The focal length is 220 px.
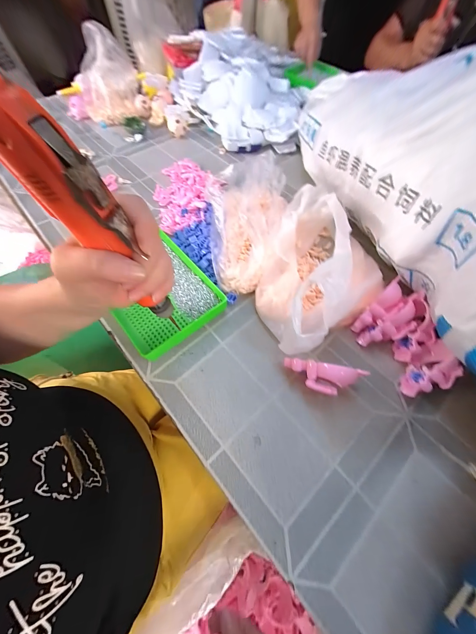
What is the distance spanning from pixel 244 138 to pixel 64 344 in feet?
2.171

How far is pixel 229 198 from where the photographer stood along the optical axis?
0.410 metres

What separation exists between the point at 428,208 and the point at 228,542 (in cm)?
57.4

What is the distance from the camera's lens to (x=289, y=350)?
0.304m

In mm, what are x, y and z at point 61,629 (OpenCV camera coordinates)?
(-194, 344, 243)

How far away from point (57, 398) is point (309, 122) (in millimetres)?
713

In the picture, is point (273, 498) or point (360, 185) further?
point (360, 185)

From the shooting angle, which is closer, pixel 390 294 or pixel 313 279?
pixel 313 279

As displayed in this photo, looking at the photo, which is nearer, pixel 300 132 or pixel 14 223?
pixel 300 132

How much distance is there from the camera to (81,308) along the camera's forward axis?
0.731 feet

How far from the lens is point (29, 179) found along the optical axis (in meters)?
0.124

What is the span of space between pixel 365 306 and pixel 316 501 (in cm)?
26.6

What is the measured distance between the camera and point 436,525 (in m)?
0.251

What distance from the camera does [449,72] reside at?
0.270 m

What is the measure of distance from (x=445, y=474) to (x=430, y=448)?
30 mm

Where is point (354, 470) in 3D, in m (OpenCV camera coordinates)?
(0.143, 0.188, 0.271)

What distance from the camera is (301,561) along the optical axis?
0.233m

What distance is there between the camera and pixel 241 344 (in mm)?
345

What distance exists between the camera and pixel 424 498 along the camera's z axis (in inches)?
10.38

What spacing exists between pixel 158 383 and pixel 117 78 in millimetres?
877

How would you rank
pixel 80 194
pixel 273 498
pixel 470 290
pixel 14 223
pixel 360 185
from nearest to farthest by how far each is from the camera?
1. pixel 80 194
2. pixel 470 290
3. pixel 273 498
4. pixel 360 185
5. pixel 14 223

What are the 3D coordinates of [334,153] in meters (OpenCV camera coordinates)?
(0.175, -0.297, 0.401)

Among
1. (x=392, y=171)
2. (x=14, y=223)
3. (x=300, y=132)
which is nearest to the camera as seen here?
(x=392, y=171)
